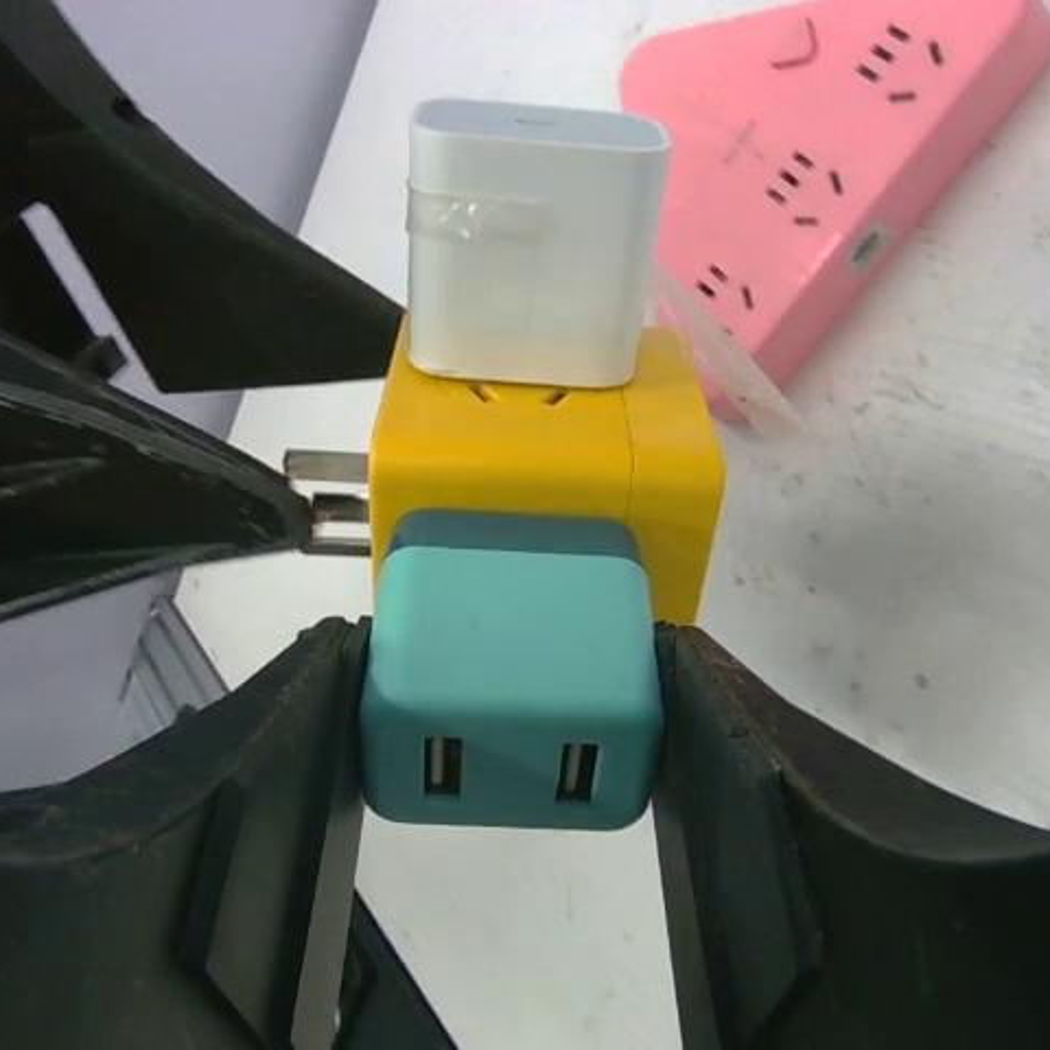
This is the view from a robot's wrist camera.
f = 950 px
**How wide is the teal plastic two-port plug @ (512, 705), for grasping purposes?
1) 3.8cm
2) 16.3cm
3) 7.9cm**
1

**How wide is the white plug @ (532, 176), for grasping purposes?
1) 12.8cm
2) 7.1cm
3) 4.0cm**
3

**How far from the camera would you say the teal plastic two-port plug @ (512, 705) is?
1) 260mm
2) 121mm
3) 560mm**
2

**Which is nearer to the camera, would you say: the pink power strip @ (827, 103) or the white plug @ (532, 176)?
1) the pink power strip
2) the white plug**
2

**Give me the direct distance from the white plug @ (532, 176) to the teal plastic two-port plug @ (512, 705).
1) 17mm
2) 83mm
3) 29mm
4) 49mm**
2

